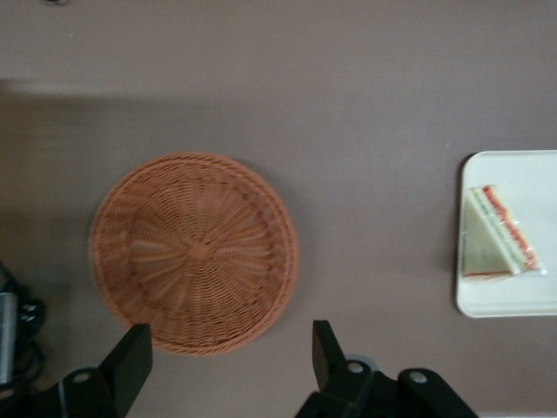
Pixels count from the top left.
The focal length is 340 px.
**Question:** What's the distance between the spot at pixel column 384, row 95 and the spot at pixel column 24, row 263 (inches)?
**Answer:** 24.1

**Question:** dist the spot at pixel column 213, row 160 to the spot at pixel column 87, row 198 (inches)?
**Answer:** 8.7

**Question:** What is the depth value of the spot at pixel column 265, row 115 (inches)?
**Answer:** 19.9

